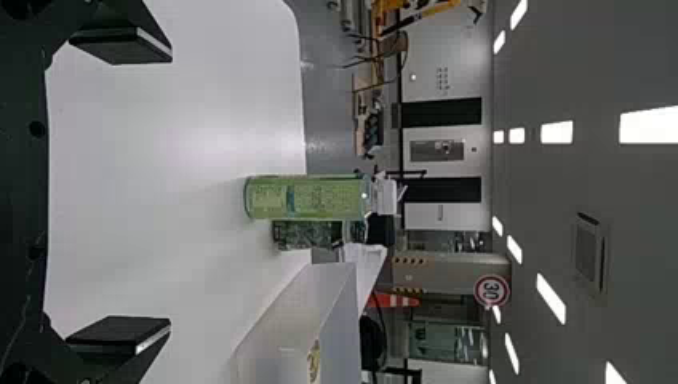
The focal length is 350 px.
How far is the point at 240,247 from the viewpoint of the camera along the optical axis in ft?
1.333

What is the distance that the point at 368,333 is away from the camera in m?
1.867

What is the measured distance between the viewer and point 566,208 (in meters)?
4.315

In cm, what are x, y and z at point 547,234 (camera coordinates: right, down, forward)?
(301.1, 63.2, 497.1)

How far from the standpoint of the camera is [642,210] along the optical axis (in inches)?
114.48

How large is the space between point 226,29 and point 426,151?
7.993 metres

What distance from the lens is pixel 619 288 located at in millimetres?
3201

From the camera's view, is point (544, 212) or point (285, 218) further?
point (544, 212)

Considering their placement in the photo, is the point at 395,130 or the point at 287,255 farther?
the point at 395,130

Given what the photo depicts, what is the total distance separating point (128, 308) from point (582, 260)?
4.698 metres

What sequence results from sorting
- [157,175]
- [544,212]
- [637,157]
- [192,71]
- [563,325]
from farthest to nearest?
[544,212], [563,325], [637,157], [192,71], [157,175]

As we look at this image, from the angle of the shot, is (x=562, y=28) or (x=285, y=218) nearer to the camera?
(x=285, y=218)

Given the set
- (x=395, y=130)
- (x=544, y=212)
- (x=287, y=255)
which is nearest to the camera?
(x=287, y=255)

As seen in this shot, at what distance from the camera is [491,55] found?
720.8cm

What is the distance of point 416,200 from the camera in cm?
838.4

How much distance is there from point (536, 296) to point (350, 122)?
3.992 metres

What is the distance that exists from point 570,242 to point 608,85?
1.881 m

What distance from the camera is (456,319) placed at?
335.35 inches

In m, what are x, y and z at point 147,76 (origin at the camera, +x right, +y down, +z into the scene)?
(-0.152, -0.091, 0.273)

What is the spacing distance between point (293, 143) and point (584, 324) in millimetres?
4602

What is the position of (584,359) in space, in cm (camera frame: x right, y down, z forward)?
(274.5, 189.1, 383.9)

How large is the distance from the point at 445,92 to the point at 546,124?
2.907 meters

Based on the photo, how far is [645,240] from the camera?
286.0 cm
